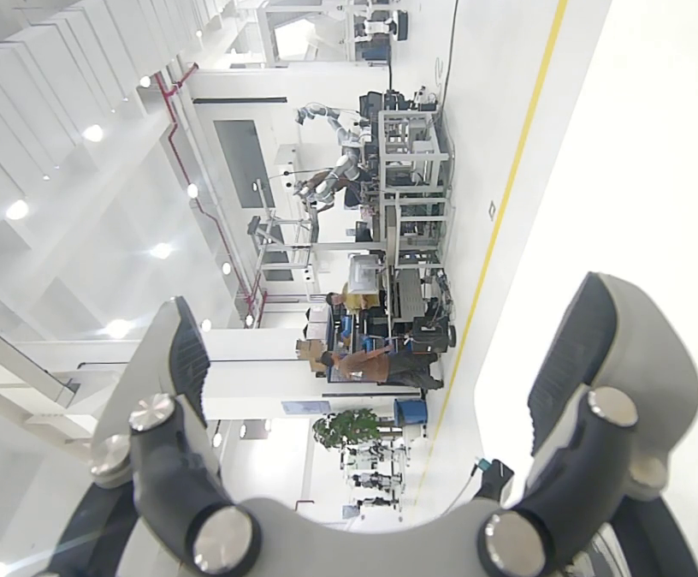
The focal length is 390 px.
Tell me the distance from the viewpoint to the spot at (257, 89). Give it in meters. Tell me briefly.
About 6.84 m.

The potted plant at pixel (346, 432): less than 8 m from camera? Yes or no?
Yes

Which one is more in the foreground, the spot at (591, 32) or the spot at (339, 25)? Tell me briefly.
That's the spot at (591, 32).

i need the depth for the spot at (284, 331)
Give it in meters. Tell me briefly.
6.75 m.

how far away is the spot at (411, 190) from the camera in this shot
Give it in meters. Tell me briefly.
Approximately 4.40 m.

